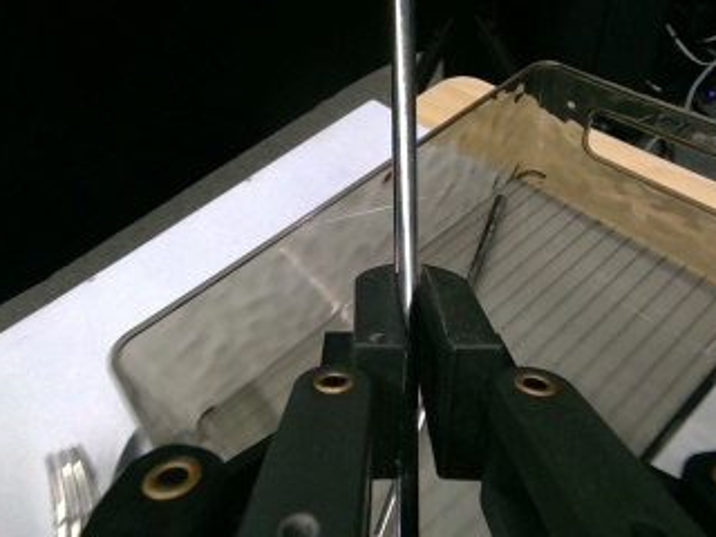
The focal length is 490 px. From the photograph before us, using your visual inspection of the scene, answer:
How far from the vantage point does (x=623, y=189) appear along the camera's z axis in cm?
27.0

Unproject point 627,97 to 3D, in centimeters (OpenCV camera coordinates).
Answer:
(13.2, -8.4, 23.7)

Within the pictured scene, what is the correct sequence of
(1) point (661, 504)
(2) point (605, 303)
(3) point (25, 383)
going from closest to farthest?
(1) point (661, 504) < (2) point (605, 303) < (3) point (25, 383)

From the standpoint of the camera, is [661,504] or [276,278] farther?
[276,278]

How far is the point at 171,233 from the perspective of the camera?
33.2cm

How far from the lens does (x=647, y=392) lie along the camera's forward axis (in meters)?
0.217

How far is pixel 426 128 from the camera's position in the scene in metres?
0.363

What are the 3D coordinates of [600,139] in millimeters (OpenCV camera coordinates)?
(140, -74, 279)

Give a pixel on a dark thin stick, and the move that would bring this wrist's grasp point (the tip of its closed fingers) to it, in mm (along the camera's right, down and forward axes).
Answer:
[486, 240], offset (66, -25, 170)

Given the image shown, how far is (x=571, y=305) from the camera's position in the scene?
0.821ft

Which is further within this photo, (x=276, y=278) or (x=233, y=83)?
(x=233, y=83)

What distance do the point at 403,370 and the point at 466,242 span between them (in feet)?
0.720

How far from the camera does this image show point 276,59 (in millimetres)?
1336

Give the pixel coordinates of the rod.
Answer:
(399, 157)

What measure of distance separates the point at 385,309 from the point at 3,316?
1.417 meters

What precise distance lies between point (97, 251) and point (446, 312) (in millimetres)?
1373

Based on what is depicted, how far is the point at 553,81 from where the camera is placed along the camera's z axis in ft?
0.871

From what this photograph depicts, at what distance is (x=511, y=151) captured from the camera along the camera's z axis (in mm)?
296

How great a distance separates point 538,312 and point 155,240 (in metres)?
0.248
